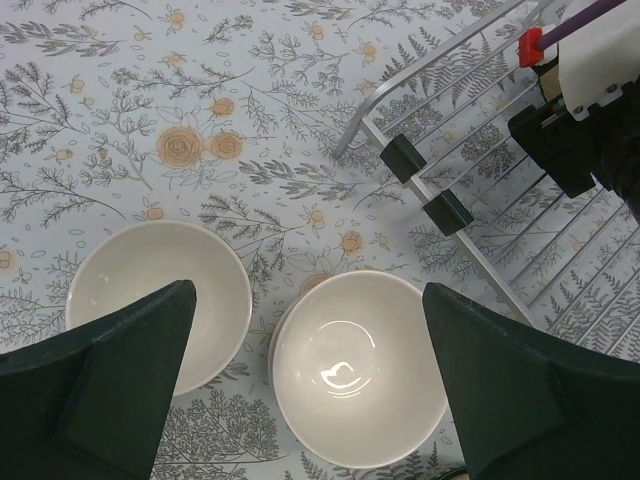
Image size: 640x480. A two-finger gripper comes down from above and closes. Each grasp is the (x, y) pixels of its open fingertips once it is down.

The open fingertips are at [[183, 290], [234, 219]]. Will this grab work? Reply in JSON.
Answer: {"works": true}

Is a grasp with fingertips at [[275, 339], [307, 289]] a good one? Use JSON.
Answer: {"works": false, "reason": "misses"}

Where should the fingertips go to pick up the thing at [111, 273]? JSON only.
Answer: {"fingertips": [[190, 280], [227, 233]]}

